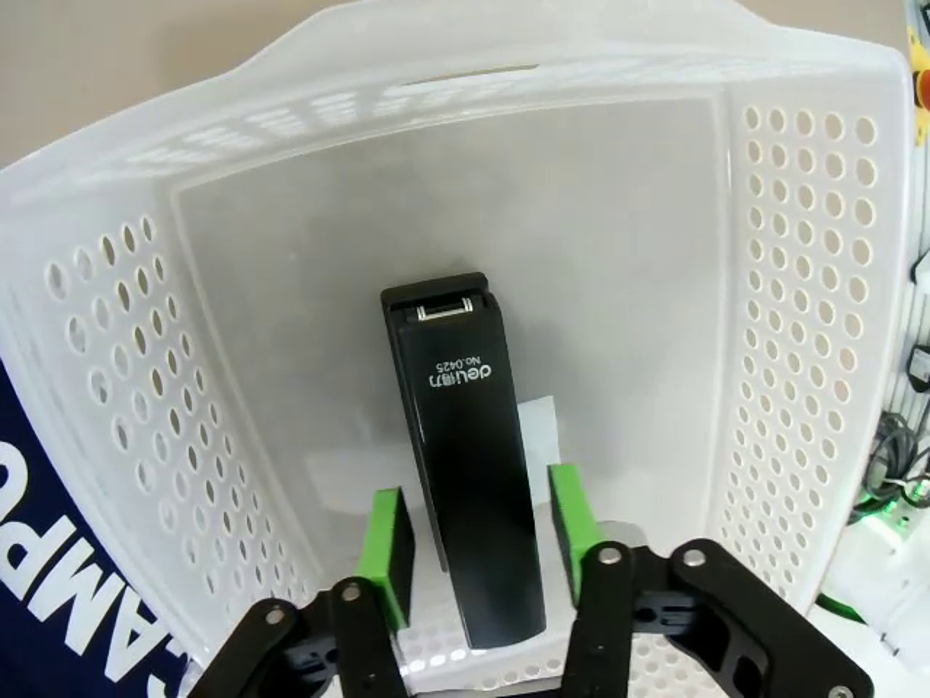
the black stapler width across - 3.1 cm
the navy pouch at (44, 582) to the black stapler at (465, 467) dist - 15.4 cm
